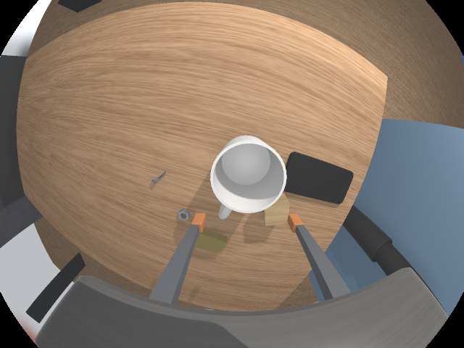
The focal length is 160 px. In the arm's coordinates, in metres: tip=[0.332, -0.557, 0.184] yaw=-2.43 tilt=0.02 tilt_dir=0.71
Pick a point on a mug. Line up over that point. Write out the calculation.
Mug: pixel (247, 176)
Going straight down, the gripper lands at: (244, 172)
Offset right in the image ≈ 0.005 m
Offset up in the image ≈ -0.006 m
Image right, in the arm's axes = (cos(yaw), sin(yaw)) = (cos(-2.43), sin(-2.43)) = (-0.757, -0.653)
Image up, in the arm's axes = (-sin(yaw), cos(yaw)) = (0.653, -0.757)
Move = offset right · image right + offset up · image up = 0.005 · (-0.757, -0.653) + (-0.006) · (0.653, -0.757) = (-0.008, 0.001) m
New position = tip + move = (0.332, -0.557) + (-0.008, 0.001) = (0.324, -0.556) m
Length of the move = √((-0.008)² + 0.001²) = 0.008 m
Lined up before moving (within 0.02 m)? 0.008 < 0.02, so yes
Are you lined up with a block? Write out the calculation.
Block: pixel (277, 212)
Going straight down, the gripper lands at: (244, 172)
Offset right in the image ≈ 0.053 m
Offset up in the image ≈ -0.051 m
Image right, in the arm's axes = (cos(yaw), sin(yaw)) = (cos(-2.43), sin(-2.43)) = (-0.757, -0.653)
Image up, in the arm's axes = (-sin(yaw), cos(yaw)) = (0.653, -0.757)
Move = offset right · image right + offset up · image up = 0.053 · (-0.757, -0.653) + (-0.051) · (0.653, -0.757) = (-0.073, 0.004) m
New position = tip + move = (0.332, -0.557) + (-0.073, 0.004) = (0.259, -0.553) m
Length of the move = √((-0.073)² + 0.004²) = 0.073 m
Lined up (within 0.02 m)? 0.073 ≥ 0.02, so no
